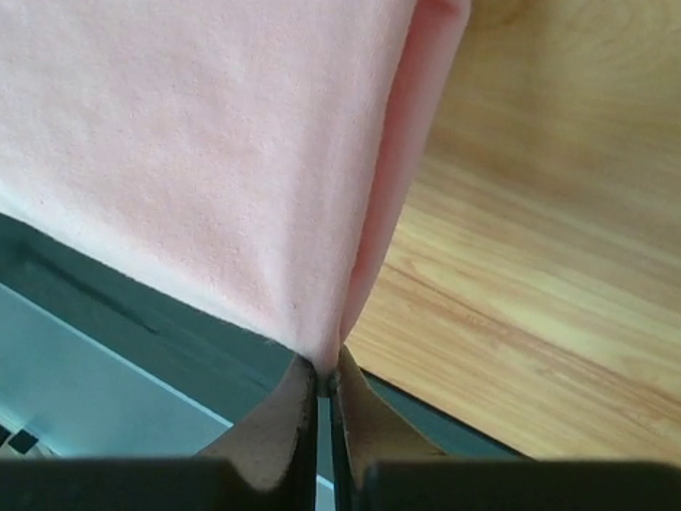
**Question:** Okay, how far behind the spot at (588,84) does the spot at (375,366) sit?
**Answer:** Around 11.4cm, I think.

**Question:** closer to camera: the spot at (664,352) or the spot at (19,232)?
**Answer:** The nearer one is the spot at (664,352).

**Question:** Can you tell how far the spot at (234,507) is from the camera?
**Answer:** 3.4cm, roughly.

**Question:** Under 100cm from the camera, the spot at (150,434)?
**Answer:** yes

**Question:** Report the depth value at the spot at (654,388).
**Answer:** 17.8cm or so.

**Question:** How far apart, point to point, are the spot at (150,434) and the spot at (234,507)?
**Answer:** That's roughly 46.7cm.

